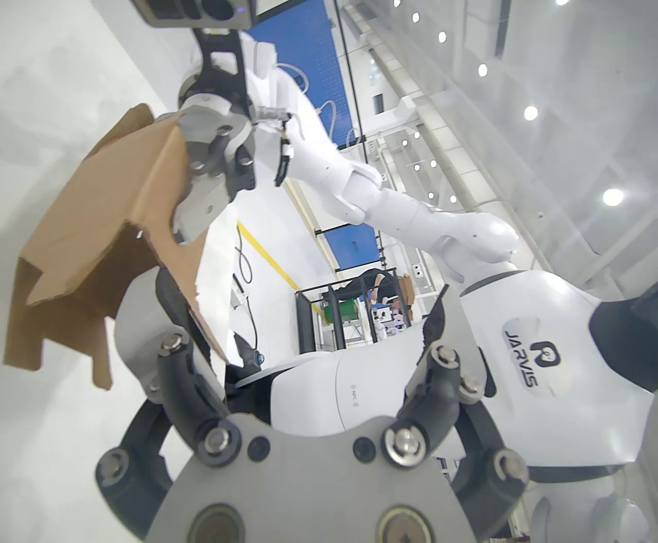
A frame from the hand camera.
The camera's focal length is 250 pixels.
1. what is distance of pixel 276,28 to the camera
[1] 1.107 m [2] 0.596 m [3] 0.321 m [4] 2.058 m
[4] 2.058 m
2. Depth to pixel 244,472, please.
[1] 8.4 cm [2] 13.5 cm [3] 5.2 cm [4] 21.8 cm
[3] 5.2 cm
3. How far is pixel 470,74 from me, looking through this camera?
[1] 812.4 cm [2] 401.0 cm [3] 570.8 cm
[2] 401.0 cm
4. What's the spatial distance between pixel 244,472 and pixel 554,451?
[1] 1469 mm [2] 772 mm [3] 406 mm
[3] 406 mm
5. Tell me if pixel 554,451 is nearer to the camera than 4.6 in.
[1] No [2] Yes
[1] No
